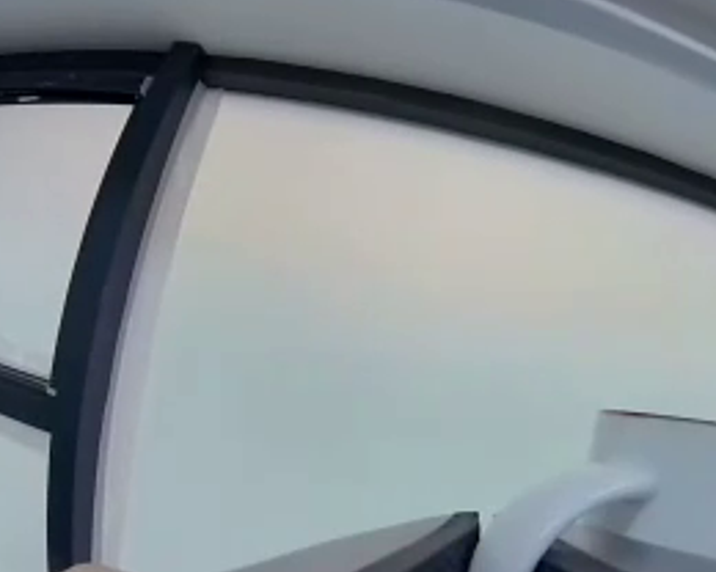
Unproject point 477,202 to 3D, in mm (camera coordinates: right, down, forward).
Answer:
(281, -207, 967)

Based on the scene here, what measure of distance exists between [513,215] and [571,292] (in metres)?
0.237

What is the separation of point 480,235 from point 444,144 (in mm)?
256

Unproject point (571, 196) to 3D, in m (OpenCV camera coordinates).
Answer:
(0.530, -0.239, 0.952)

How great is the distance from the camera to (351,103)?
102.5cm

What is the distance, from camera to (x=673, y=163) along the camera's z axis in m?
0.901

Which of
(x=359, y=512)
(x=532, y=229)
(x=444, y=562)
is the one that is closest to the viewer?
(x=444, y=562)

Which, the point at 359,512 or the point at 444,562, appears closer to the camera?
the point at 444,562

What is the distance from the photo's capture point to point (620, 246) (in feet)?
2.999

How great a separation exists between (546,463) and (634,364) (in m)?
0.334

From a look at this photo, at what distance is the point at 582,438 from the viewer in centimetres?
81.9

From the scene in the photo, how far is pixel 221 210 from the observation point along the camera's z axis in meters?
1.020

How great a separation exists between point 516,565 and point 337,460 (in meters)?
0.857

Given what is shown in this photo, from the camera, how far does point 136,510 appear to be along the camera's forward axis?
0.891m

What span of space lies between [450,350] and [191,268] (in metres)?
0.626

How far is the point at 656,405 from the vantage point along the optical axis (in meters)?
0.816

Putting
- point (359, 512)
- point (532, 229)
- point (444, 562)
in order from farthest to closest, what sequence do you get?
point (532, 229), point (359, 512), point (444, 562)

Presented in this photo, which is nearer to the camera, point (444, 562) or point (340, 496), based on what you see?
point (444, 562)

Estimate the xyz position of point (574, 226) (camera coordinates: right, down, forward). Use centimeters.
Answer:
(52.8, -15.7, 93.5)

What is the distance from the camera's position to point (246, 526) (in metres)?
0.857

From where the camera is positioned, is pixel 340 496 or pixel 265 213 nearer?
pixel 340 496

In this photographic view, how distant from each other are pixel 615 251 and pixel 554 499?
1038 mm

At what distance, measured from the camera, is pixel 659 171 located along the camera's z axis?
90.0 centimetres
